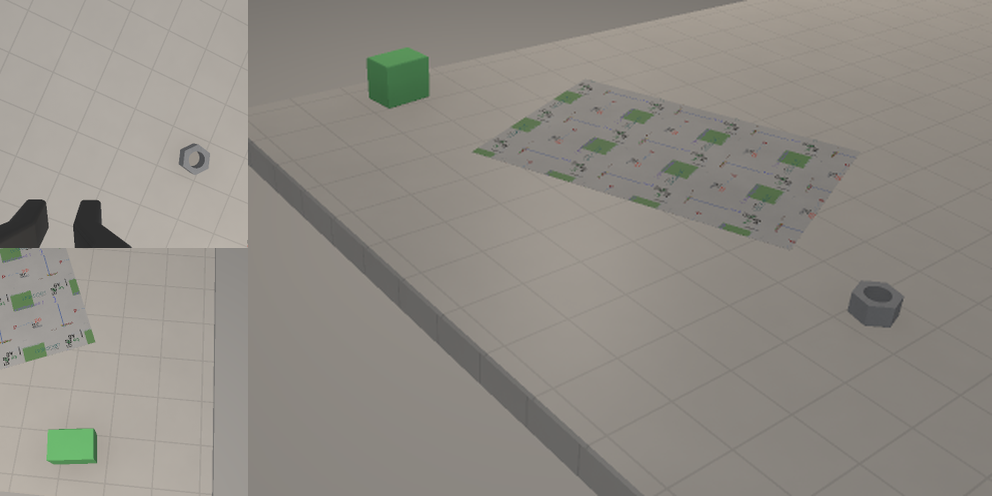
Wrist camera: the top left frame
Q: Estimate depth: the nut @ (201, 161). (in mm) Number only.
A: 378
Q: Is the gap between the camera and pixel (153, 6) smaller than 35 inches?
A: Yes
